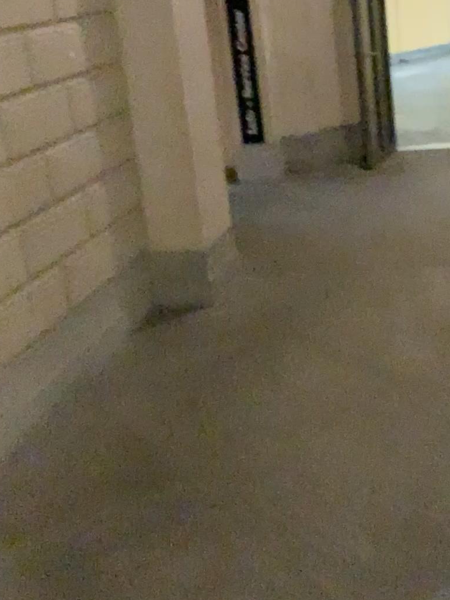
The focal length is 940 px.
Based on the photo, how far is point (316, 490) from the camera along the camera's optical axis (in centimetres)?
354

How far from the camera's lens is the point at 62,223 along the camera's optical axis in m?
4.74

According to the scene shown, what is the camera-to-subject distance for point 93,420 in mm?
4280

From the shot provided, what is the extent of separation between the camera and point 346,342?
4765 millimetres

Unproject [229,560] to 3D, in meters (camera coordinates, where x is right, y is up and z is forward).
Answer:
(0.02, -0.86, 3.22)

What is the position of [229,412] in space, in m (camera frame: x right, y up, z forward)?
(0.02, -0.49, 4.22)

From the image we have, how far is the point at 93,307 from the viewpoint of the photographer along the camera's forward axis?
5058 millimetres

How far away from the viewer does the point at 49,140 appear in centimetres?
457

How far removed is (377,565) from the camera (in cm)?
308

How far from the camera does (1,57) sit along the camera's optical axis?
4.11 meters

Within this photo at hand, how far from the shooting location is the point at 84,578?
3.23 meters
